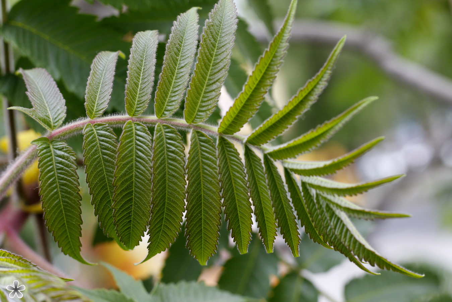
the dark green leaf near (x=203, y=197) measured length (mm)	72
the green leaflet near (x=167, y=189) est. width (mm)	16
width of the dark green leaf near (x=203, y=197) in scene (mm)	18
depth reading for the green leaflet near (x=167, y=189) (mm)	307
